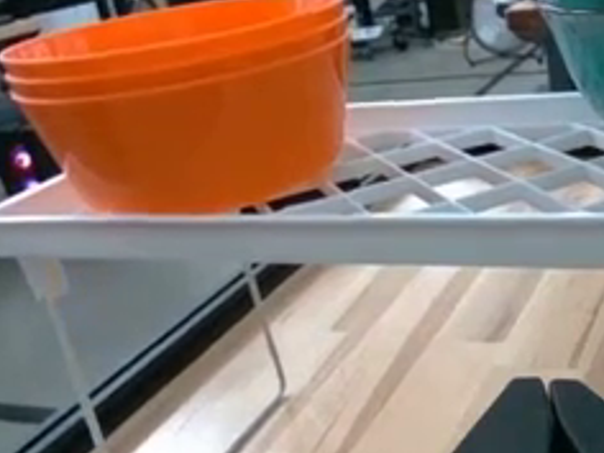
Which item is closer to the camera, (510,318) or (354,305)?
(510,318)

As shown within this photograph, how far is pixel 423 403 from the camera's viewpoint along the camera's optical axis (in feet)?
1.356

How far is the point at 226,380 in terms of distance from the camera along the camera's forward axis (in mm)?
487

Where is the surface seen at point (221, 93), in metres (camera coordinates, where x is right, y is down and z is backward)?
(-0.022, -0.040, -0.264)

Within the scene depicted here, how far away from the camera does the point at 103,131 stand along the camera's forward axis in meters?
0.272

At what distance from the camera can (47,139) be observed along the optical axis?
293 millimetres

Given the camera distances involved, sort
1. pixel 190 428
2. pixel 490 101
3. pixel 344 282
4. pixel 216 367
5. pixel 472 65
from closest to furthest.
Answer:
1. pixel 490 101
2. pixel 190 428
3. pixel 216 367
4. pixel 344 282
5. pixel 472 65

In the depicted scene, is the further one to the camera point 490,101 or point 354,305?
point 354,305

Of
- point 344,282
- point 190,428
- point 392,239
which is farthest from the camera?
point 344,282

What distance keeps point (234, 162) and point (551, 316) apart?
0.869 ft

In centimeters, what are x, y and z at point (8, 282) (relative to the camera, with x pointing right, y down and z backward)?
(-108.4, 22.5, -345.6)

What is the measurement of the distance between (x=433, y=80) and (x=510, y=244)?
13.422ft

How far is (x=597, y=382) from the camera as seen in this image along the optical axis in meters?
0.392

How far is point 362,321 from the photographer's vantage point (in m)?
0.519

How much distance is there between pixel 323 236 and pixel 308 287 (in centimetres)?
34.6

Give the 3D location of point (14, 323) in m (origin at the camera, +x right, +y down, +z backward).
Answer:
(-0.945, 0.338, -3.048)

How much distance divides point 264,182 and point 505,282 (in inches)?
11.28

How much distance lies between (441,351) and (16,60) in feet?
0.877

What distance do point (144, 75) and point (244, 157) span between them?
0.123 ft

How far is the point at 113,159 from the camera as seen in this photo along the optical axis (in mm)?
278

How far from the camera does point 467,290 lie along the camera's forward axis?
524 mm

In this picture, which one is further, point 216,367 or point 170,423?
point 216,367

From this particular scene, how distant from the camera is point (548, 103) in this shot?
321 mm
